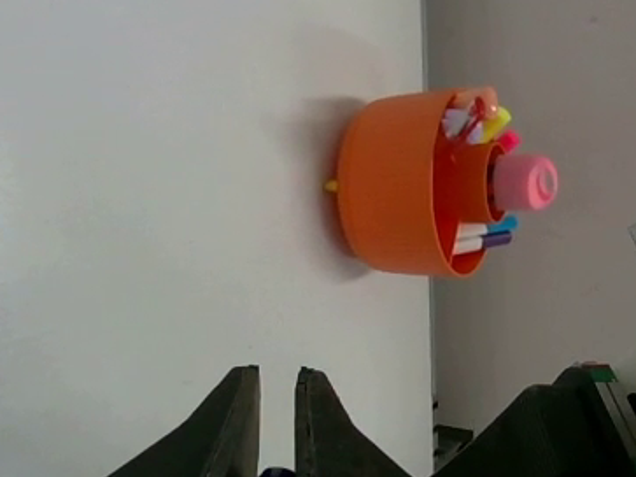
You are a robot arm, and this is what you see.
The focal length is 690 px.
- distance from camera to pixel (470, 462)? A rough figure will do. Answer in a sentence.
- Judging by eye, pixel (470, 462) is 0.16 m from the camera.
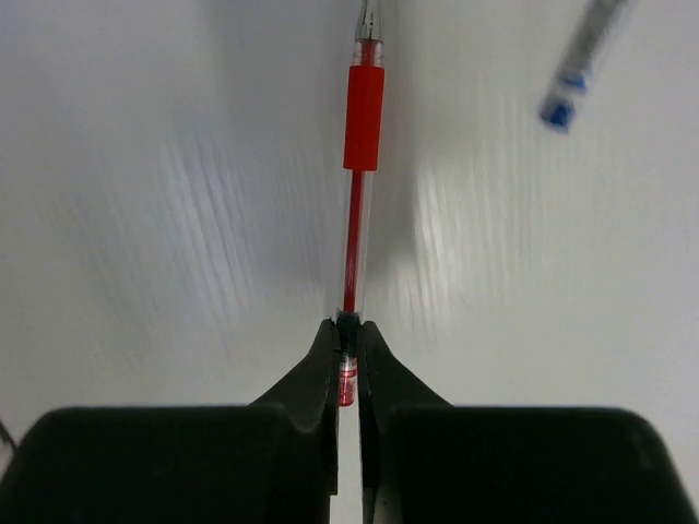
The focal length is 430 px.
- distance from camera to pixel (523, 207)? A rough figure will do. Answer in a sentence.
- Judging by eye, pixel (523, 207) is 0.15 m from the camera.
